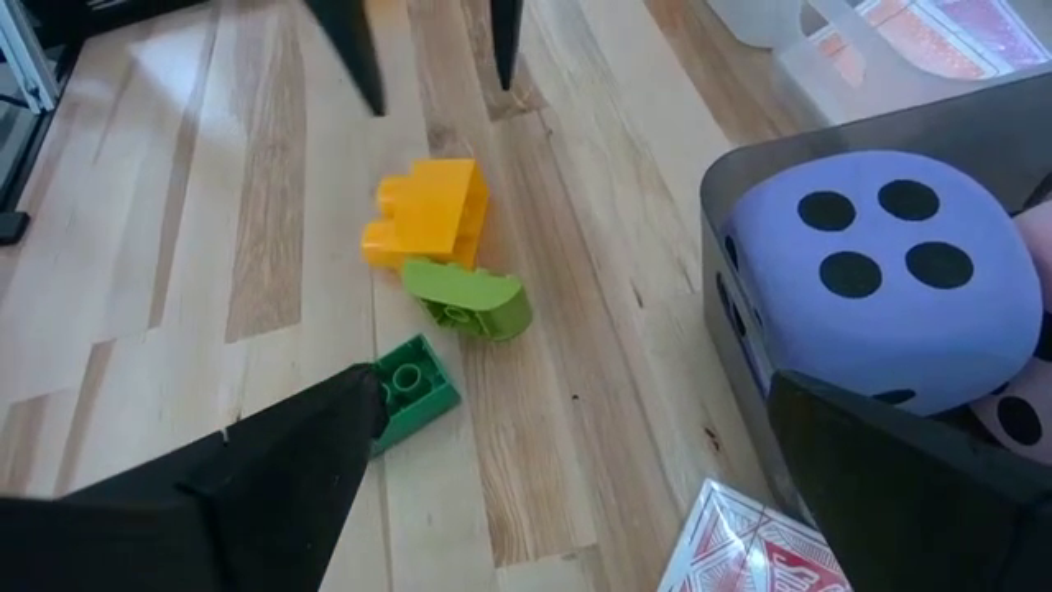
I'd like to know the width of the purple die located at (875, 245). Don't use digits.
eight centimetres
